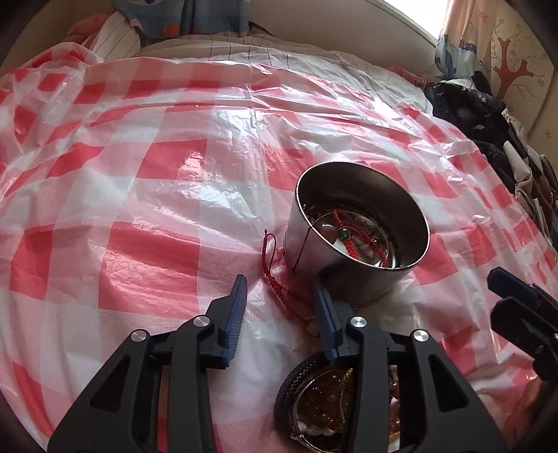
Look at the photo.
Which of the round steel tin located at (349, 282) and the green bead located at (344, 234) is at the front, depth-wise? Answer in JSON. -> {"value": "round steel tin"}
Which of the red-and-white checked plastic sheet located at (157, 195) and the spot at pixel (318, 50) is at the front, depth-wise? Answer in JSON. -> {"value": "red-and-white checked plastic sheet located at (157, 195)"}
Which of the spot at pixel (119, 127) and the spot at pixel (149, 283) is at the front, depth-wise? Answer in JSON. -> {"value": "spot at pixel (149, 283)"}
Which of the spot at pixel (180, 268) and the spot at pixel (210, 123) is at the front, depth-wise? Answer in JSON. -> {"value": "spot at pixel (180, 268)"}
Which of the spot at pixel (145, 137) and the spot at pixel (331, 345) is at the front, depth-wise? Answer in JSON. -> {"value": "spot at pixel (331, 345)"}
